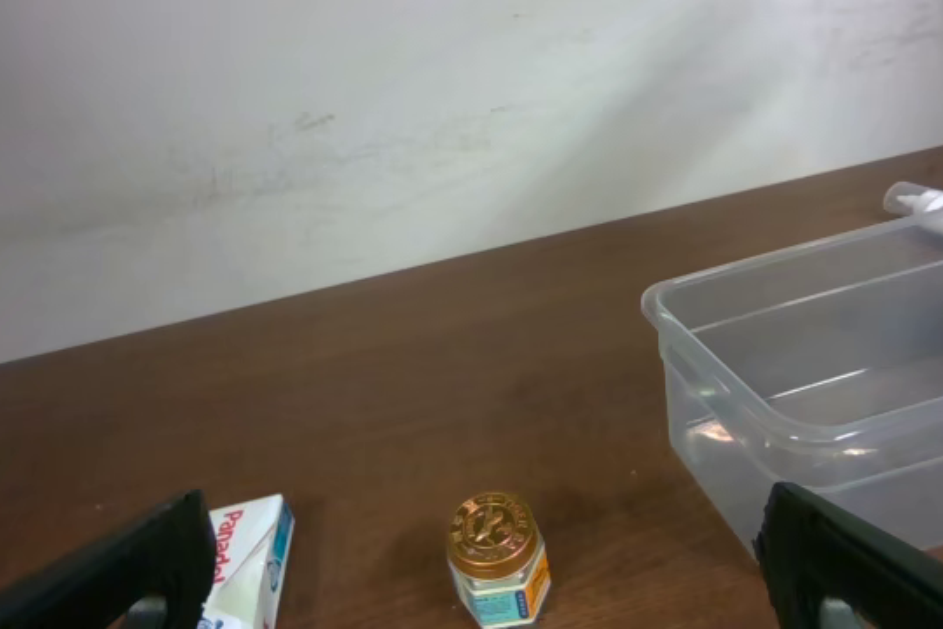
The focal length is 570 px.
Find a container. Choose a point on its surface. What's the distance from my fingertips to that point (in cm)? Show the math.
Where the fingertips would meet: at (487, 516), depth ≈ 9.5 cm
Container: at (496, 544), depth ≈ 23.6 cm
Forward = object depth - fingertip depth = 23.6 - 9.5 = 14.1 cm
Right of the fingertips ≈ 0.2 cm
Down from the fingertips ≈ 6.1 cm
Total distance = √(forward² + right² + down²) = √(14.1² + 0.2² + 6.1²) = 15.4 cm
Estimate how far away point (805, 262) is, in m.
0.31
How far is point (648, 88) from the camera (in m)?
0.59
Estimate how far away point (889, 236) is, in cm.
31.2
